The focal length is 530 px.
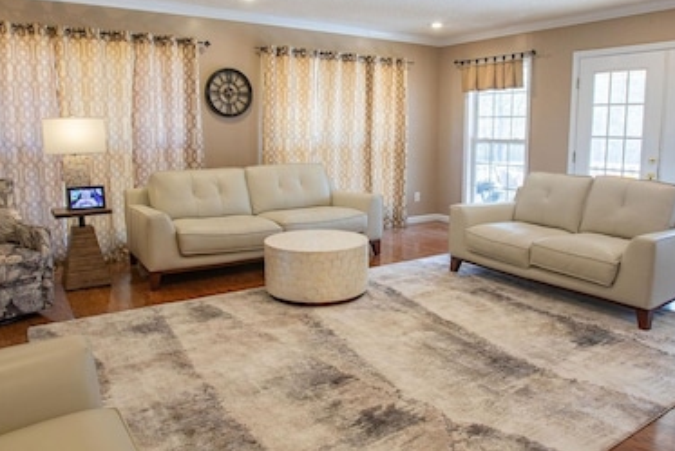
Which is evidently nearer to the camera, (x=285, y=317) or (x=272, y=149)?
(x=285, y=317)

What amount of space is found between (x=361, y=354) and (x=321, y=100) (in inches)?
148

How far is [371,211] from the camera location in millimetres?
5266

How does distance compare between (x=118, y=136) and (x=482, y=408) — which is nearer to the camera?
(x=482, y=408)

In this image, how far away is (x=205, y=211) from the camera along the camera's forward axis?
4.84 m

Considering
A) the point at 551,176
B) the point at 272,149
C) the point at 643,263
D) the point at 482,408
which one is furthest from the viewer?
the point at 272,149

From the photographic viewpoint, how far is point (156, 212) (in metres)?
4.34

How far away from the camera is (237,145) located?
5.72 meters

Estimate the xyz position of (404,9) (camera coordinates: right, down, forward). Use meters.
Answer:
(0.67, -2.13, 5.13)

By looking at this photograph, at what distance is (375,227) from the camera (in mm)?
5296

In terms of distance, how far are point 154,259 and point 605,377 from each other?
3.22 meters

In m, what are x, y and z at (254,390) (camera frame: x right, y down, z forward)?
(-0.40, 0.79, 2.62)

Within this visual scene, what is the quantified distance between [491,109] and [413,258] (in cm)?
242

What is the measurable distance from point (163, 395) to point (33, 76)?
340 centimetres

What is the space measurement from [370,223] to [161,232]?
1.99 meters

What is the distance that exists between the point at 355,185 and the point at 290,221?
195cm

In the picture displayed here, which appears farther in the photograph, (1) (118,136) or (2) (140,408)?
(1) (118,136)

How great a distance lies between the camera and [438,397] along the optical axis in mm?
2544

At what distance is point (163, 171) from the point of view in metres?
5.14

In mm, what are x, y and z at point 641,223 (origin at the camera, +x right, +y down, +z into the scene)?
(2215, -18, 3777)

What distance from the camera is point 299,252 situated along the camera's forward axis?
3692mm

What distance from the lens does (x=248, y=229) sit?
4544 millimetres

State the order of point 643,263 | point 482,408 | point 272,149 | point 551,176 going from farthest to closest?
point 272,149 → point 551,176 → point 643,263 → point 482,408
